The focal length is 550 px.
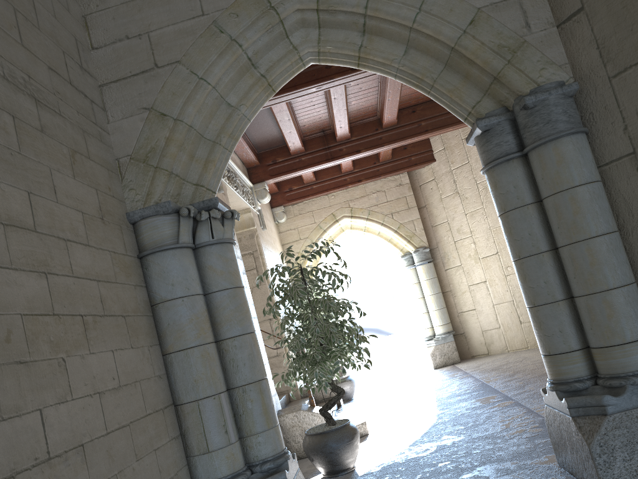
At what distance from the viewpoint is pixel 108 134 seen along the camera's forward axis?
2.61 m

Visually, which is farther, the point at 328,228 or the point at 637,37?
the point at 328,228

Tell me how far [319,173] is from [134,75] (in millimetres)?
5771

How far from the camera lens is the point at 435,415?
4858mm

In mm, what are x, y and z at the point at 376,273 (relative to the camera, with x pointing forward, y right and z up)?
(10124, 1057, -151)

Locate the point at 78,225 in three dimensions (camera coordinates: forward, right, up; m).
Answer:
(2.06, -0.90, 0.15)

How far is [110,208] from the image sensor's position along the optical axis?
94.6 inches

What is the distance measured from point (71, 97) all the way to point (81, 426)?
1381 mm

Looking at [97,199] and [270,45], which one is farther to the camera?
[270,45]

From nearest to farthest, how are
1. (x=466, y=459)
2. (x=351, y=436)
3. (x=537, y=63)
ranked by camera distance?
1. (x=537, y=63)
2. (x=466, y=459)
3. (x=351, y=436)

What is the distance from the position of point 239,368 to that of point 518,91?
1.81 metres

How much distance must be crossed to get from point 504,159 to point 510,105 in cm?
25

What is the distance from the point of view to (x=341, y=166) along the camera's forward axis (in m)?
7.99

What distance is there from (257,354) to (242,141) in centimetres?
376

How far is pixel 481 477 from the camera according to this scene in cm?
296

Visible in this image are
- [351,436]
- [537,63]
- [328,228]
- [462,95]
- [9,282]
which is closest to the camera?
[9,282]

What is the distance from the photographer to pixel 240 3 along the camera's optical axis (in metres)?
2.64

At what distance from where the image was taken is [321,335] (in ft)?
12.2

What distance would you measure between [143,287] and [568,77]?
214 cm

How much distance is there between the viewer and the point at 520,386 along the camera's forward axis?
511cm

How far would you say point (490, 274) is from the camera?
7.77 meters

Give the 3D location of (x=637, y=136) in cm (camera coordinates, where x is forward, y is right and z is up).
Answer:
(233, 134, 54)

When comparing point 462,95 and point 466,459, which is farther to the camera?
point 466,459
